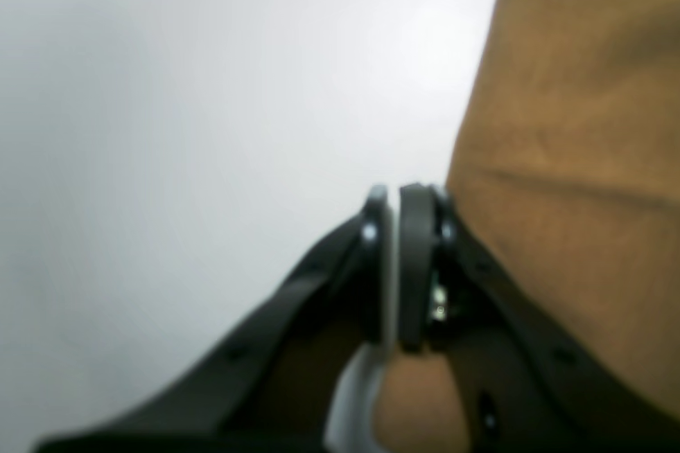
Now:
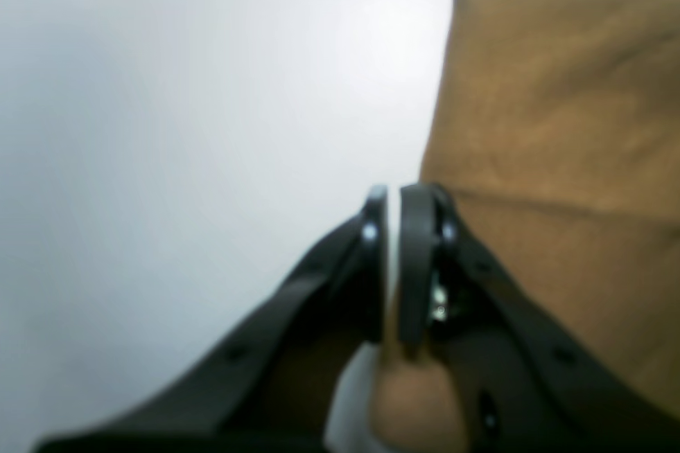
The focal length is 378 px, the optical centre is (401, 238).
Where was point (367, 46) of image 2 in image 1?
[403, 24]
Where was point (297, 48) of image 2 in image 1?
[323, 31]
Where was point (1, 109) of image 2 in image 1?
[22, 111]
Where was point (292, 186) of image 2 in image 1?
[317, 190]
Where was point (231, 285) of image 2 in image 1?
[250, 300]
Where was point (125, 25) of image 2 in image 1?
[141, 17]
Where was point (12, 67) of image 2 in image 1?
[33, 67]
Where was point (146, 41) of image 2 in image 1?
[163, 32]
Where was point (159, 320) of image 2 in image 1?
[176, 337]
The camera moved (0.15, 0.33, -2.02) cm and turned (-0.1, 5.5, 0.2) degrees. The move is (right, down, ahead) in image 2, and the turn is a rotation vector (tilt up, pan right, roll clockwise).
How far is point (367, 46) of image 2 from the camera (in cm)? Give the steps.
Same point in image 1: (403, 24)
Lens distortion: small
Corrected for the turn = (403, 24) rotated by (0.1, -5.5, -0.2) degrees = (366, 22)
Parallax in y = 22 - 46 = -24 px
Pixels from centre = 22 - 238 = -216 px
Depth = (focal length * move down - pixels from centre * move ahead) / parallax = (378 * 0.33 - (-216) * (-2.02)) / (-24) = (124.74 - 436.32) / (-24) = -311.58 / (-24) = 13.0 cm
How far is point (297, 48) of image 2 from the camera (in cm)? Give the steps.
Same point in image 1: (323, 31)
Lens distortion: small
Corrected for the turn = (323, 31) rotated by (0.1, -5.5, -0.2) degrees = (283, 25)
Parallax in y = 25 - 48 = -23 px
Pixels from centre = 25 - 238 = -213 px
Depth = (focal length * move down - pixels from centre * move ahead) / parallax = (378 * 0.33 - (-213) * (-2.02)) / (-23) = (124.74 - 430.26) / (-23) = -305.52 / (-23) = 13.3 cm
